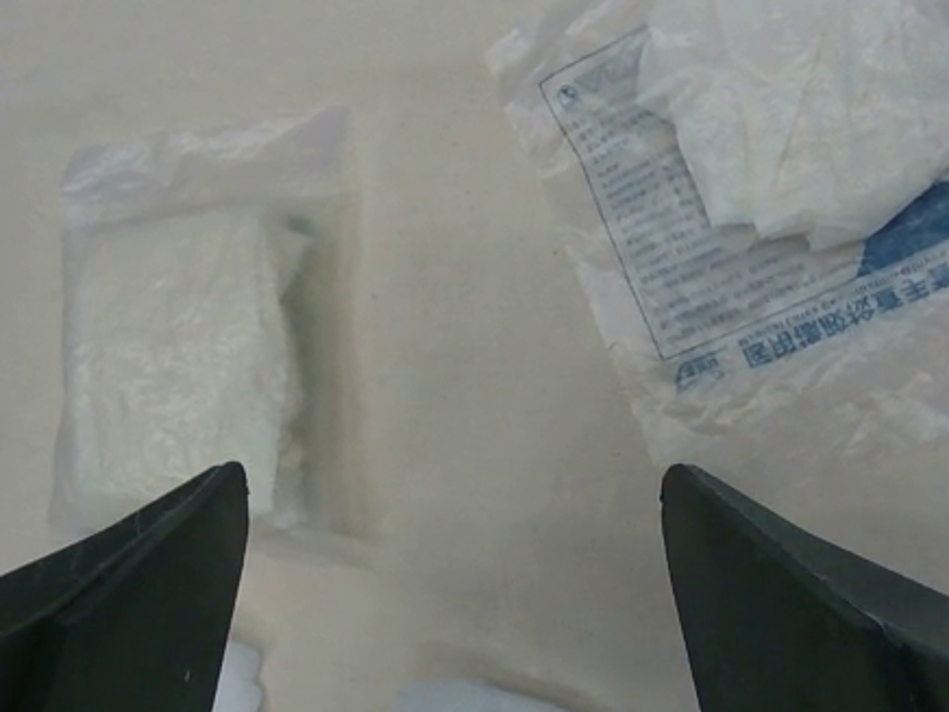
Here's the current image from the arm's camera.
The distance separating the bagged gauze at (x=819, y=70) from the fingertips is 4.7 inches.
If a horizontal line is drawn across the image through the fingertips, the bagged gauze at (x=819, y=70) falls above it.
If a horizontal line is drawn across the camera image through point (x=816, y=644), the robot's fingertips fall above it.
